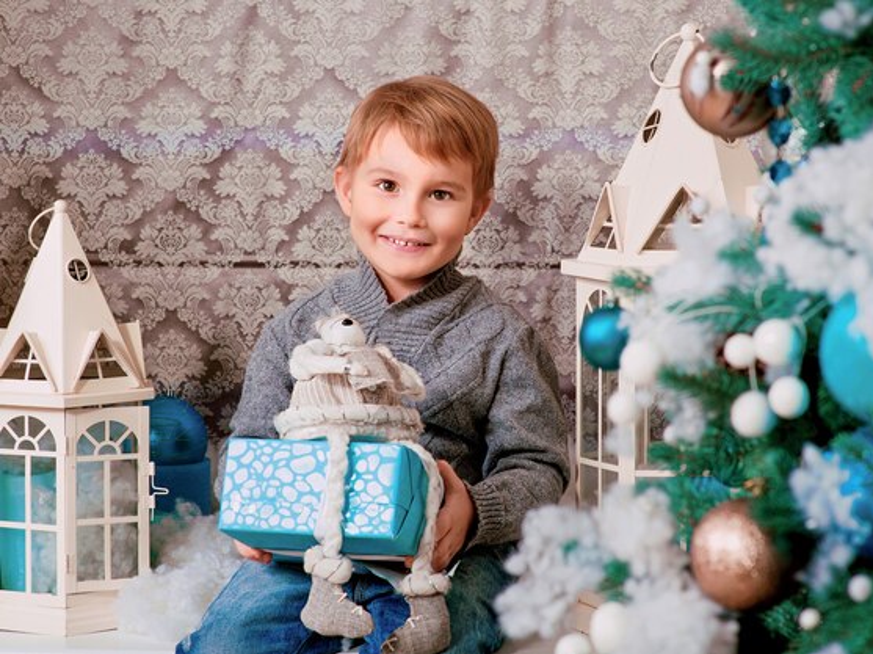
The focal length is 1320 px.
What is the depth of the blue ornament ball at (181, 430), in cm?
216.4
